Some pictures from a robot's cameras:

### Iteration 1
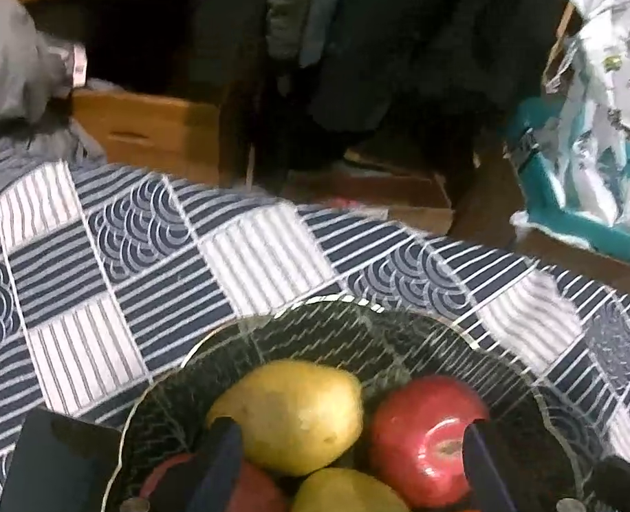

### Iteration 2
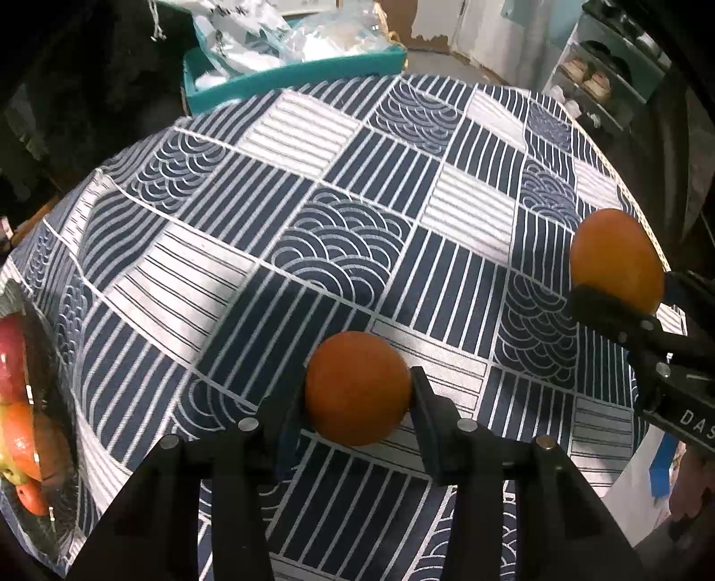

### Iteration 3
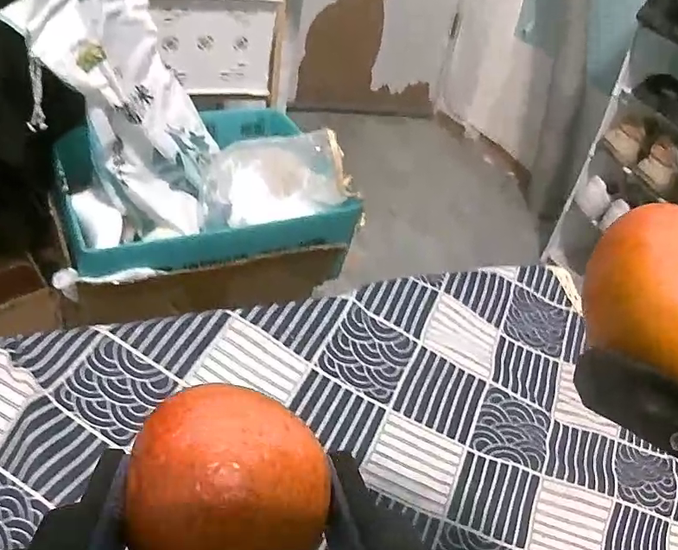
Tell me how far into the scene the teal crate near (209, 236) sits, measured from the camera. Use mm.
Approximately 552 mm
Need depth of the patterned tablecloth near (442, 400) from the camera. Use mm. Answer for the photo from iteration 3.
Approximately 441 mm
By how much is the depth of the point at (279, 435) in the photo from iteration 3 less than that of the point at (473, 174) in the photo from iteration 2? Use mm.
101 mm
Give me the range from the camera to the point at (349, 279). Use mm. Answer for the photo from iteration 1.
Approximately 294 mm
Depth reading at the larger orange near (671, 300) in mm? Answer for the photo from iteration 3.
Approximately 117 mm
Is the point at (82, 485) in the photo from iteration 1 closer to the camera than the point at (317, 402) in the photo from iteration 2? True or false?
False
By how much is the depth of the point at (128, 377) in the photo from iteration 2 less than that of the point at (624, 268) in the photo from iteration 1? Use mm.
369 mm
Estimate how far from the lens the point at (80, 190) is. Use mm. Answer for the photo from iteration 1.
Approximately 303 mm
